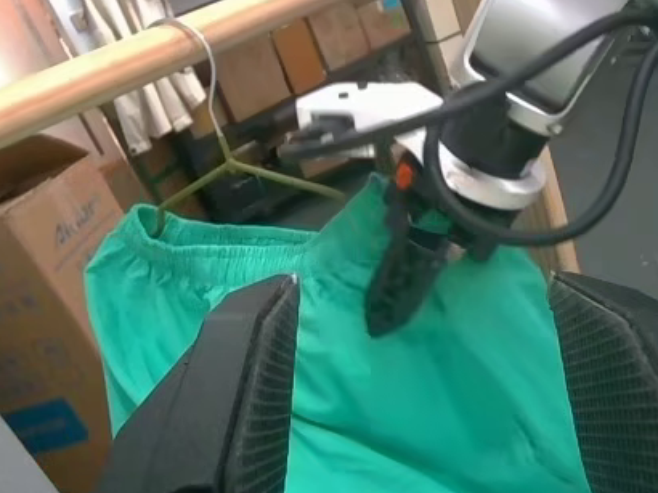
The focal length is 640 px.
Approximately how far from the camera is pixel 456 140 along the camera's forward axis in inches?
10.80

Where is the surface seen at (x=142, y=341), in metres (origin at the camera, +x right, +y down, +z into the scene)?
(-0.100, 0.051, 0.348)

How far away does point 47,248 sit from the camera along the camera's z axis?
102.3 centimetres

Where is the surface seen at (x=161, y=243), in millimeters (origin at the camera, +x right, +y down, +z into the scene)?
(-92, -2, 359)

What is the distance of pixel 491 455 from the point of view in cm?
31.3

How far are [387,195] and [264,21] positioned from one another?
16.4cm

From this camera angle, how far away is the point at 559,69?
0.813ft

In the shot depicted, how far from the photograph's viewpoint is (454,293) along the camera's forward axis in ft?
0.991

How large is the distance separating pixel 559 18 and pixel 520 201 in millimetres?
81

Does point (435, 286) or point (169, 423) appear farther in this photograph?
point (435, 286)

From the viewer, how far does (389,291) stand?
0.296 metres

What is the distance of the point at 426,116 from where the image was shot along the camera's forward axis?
9.01 inches

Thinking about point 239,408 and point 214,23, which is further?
point 214,23

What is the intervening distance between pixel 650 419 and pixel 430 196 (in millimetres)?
197

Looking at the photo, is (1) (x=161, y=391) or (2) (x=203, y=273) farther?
(2) (x=203, y=273)

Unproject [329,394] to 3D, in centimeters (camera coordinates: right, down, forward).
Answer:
(0.1, 7.8, 33.6)

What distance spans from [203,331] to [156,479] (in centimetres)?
2.4

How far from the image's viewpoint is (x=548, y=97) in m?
0.257

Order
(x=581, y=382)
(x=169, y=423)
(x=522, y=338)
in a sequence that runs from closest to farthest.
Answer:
(x=169, y=423) < (x=581, y=382) < (x=522, y=338)

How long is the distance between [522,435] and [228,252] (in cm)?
17.8

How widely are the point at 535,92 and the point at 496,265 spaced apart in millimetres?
83

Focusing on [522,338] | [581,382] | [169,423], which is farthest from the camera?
[522,338]

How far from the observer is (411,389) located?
0.325 metres
